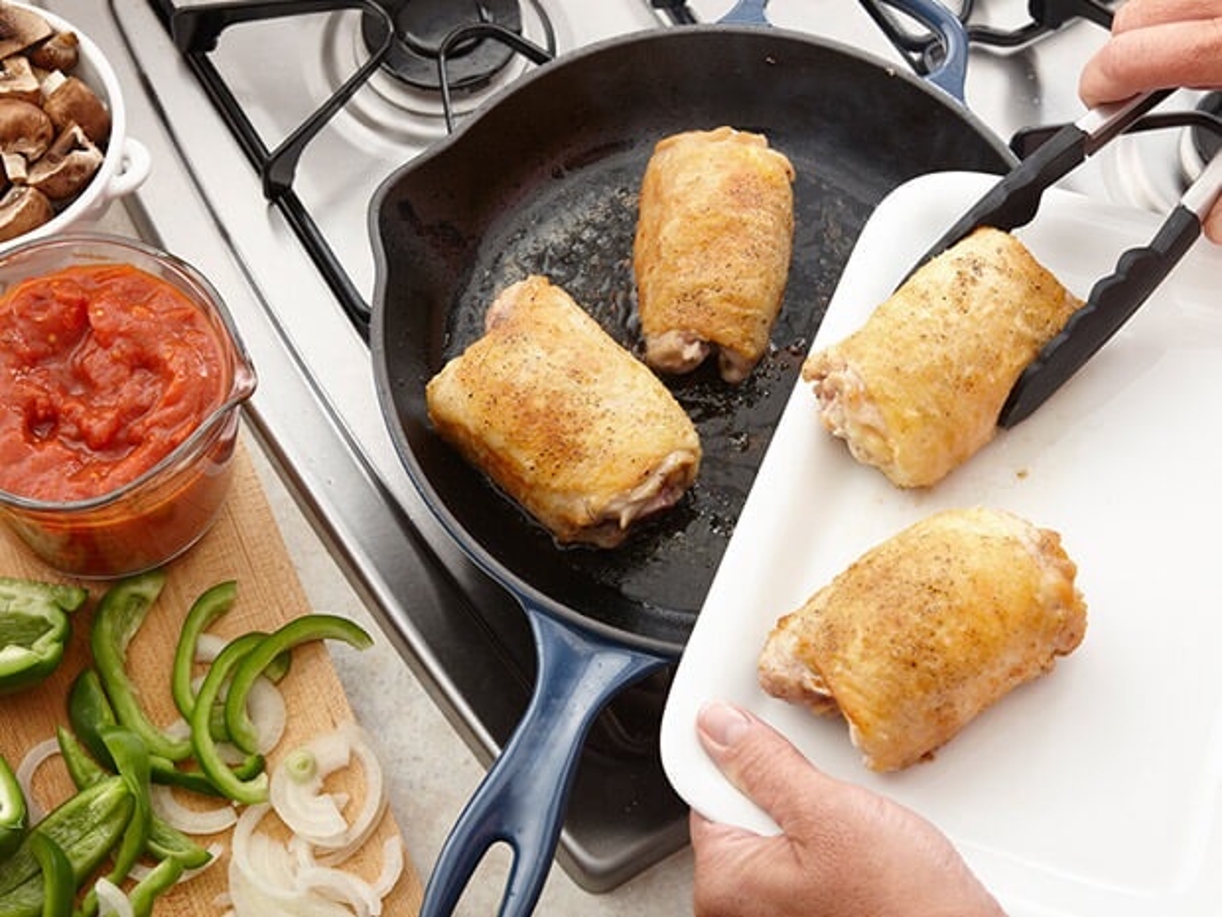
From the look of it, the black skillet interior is 77.5 cm from the camera.
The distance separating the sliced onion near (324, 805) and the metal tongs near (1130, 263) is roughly 37.9 cm.
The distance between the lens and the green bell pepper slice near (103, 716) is 66.7 cm.
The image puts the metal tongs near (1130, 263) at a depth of 60.1 cm.
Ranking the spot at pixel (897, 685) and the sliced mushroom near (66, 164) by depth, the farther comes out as the sliced mushroom near (66, 164).
